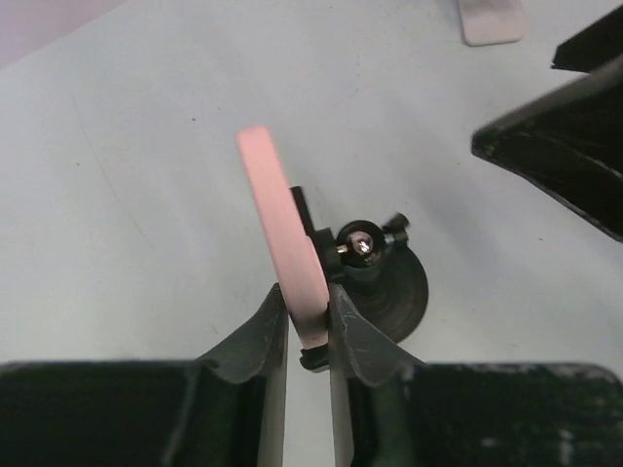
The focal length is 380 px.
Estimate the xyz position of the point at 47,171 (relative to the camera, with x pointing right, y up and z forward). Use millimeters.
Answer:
(-326, 79, 459)

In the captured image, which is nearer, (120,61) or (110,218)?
(110,218)

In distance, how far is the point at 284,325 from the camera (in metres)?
0.099

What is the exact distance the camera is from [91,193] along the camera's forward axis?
44.3 centimetres

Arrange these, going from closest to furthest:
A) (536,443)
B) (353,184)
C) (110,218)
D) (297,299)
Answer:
(536,443), (297,299), (353,184), (110,218)

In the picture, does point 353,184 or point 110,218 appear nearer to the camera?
point 353,184

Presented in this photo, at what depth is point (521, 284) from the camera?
14.06 inches

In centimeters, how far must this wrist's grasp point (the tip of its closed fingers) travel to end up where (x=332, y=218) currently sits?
25.2

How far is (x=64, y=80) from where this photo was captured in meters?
0.494

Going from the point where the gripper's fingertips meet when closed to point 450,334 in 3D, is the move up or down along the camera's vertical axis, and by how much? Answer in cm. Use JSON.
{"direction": "down", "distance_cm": 7.3}

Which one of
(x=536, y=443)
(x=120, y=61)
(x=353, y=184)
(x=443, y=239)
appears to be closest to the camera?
(x=536, y=443)

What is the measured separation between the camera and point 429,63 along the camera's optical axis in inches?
17.06

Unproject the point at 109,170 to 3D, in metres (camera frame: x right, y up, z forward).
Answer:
(-0.244, 0.078, 0.448)

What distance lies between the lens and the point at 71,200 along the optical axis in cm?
44.3

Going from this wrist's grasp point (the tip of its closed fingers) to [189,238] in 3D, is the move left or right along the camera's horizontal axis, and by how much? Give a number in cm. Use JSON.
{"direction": "left", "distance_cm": 13.4}

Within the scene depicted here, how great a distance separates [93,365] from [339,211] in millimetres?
369

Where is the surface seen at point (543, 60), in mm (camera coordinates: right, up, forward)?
(253, 194, 416)

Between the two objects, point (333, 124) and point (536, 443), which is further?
point (333, 124)

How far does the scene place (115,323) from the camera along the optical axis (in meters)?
0.396

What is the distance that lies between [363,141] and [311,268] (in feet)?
1.070

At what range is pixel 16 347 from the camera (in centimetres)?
40.1

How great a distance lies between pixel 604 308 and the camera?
343 mm

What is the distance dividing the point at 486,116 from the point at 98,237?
44.8 cm

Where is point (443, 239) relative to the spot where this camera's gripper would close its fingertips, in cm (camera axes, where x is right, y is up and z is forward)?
(13.0, 1.4, 22.8)

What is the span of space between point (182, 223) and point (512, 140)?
1.128 ft

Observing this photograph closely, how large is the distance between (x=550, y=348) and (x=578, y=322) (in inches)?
1.42

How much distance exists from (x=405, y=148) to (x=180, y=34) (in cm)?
33.0
